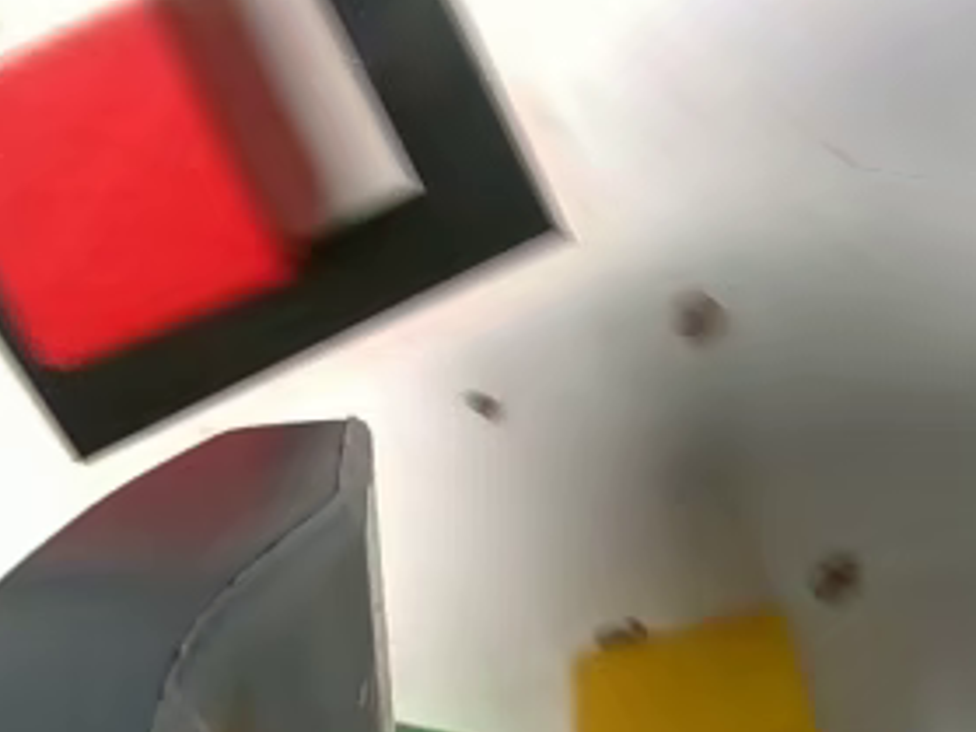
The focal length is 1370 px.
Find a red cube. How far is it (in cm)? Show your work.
Pixel: (124, 176)
Endpoints: (59, 37), (193, 318)
Size in the image = √((193 - 59)² + (318 - 37)²) = 311 px
True size ≈ 4.0 cm
Depth = focal length × true size / size in the image = 1370 × 4.0 / 311 = 17.6 cm
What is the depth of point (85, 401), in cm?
24.7
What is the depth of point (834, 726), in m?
0.260
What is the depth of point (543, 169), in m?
0.216
